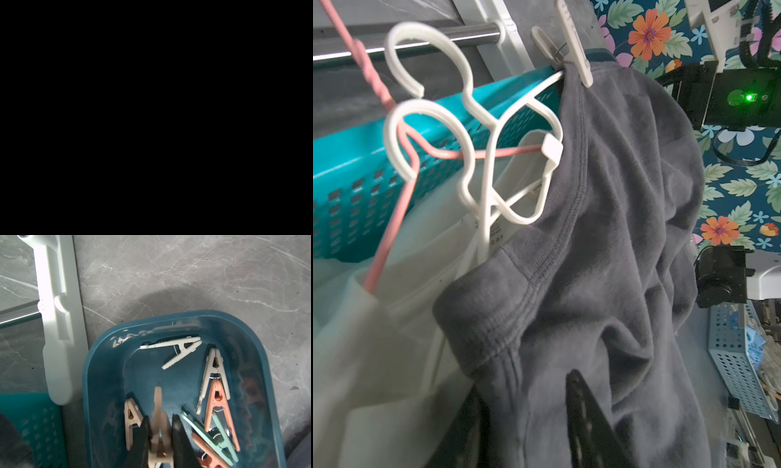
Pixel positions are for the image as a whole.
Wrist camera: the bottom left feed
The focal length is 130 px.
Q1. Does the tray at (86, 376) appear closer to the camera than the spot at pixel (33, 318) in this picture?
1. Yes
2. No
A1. 1

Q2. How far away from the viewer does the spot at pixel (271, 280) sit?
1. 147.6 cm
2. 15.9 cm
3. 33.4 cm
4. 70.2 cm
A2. 2

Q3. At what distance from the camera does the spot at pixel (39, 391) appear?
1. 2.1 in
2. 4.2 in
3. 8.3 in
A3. 3

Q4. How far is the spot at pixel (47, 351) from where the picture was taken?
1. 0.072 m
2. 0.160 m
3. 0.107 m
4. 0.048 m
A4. 2

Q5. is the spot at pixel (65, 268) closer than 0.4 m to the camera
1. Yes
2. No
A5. 1

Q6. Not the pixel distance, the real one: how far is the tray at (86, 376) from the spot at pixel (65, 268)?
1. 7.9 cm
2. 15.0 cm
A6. 2

